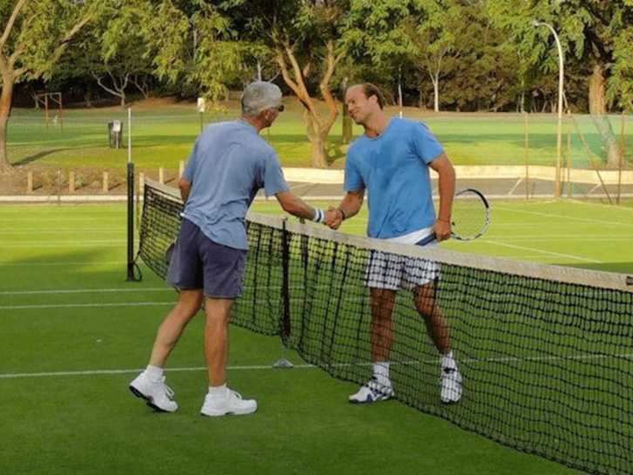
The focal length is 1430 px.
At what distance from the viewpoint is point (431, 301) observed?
9.50 m

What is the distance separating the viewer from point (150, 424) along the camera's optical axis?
9017 mm

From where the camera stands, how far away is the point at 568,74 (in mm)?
79092

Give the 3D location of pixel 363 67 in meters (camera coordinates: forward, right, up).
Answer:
(51.04, 1.69, 6.06)

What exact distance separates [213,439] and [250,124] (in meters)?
1.99

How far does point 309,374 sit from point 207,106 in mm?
38218

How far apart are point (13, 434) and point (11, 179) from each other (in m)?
37.5

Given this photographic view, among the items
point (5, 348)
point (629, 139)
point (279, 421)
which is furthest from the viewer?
point (629, 139)

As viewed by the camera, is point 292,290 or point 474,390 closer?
point 474,390

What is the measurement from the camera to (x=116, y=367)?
11.3 m

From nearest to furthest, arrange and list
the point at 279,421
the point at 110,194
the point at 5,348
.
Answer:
the point at 279,421 → the point at 5,348 → the point at 110,194

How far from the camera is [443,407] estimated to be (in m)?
9.48

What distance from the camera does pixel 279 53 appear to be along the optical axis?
162 ft

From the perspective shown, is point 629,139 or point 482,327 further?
point 629,139

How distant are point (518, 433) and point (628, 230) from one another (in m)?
20.4

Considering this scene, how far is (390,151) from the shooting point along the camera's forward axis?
31.1ft

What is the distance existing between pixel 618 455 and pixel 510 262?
131cm

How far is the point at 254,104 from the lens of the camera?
8.95m

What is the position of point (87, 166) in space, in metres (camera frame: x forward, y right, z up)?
(49.29, -7.94, 2.44)

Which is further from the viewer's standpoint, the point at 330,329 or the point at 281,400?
the point at 330,329

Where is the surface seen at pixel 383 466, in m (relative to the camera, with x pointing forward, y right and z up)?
(7.90, 0.37, -1.27)

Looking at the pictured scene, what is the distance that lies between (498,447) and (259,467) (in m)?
1.47

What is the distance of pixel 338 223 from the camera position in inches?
389
